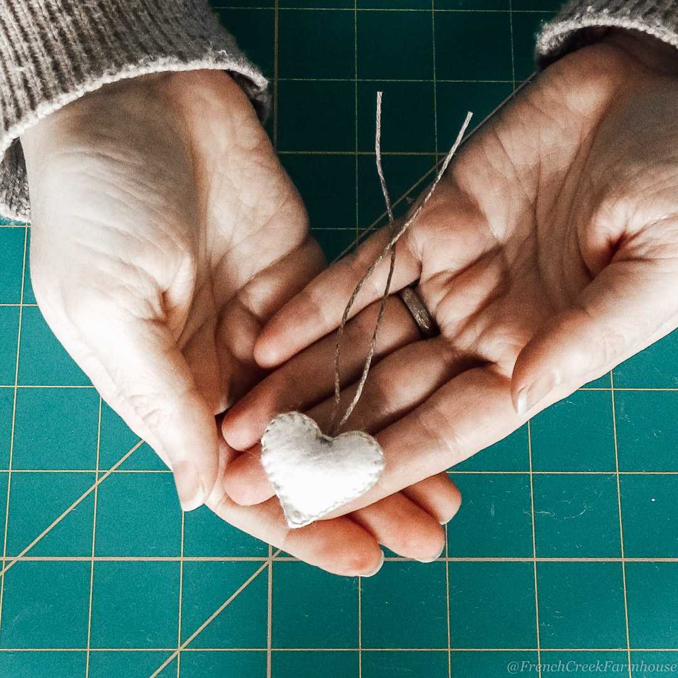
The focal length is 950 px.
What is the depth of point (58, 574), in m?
0.321
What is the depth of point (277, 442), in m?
0.242
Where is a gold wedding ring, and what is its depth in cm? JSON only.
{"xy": [419, 312], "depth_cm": 27.3}
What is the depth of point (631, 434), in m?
0.329
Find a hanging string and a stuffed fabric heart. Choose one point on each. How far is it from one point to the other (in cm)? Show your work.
Hanging string: at (375, 265), depth ≈ 25.2 cm
Stuffed fabric heart: at (316, 466), depth ≈ 23.8 cm
Difference across the image ≈ 5.4 cm
Depth difference = 25.2 - 23.8 = 1.4 cm
Straight-line distance = √(difference across the image² + depth difference²) = √(5.4² + 1.4²) = 5.6 cm
